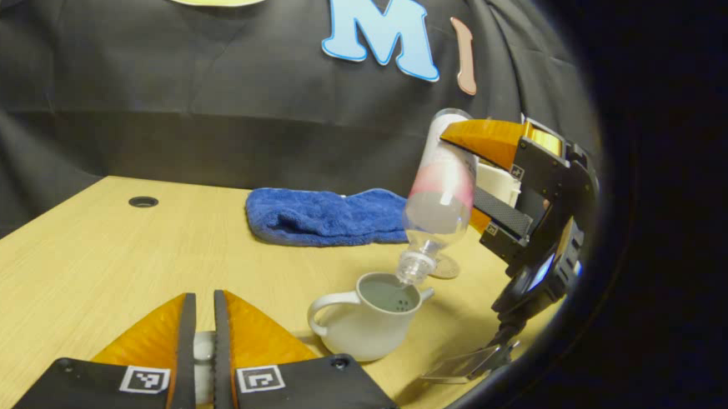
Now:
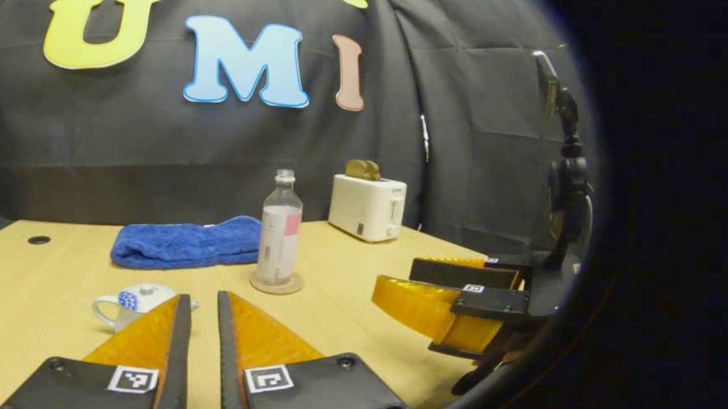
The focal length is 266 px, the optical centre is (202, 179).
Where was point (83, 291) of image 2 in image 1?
[236, 274]
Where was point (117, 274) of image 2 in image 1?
[267, 251]
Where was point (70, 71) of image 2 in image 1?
[190, 7]
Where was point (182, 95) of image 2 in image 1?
[320, 48]
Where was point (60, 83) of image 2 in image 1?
[176, 20]
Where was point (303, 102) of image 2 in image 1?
[435, 76]
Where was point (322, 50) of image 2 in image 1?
[443, 29]
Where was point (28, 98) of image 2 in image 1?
[136, 34]
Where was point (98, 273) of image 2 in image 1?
[240, 249]
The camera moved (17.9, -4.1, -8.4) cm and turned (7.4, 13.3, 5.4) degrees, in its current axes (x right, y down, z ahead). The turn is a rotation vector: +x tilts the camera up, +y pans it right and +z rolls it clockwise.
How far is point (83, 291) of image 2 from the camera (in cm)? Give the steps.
Match in image 1: (236, 274)
Lens distortion: too large to triangulate
Depth ≈ 36.7 cm
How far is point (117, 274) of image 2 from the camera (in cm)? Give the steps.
Match in image 1: (267, 251)
Lens distortion: too large to triangulate
Depth ≈ 44.5 cm
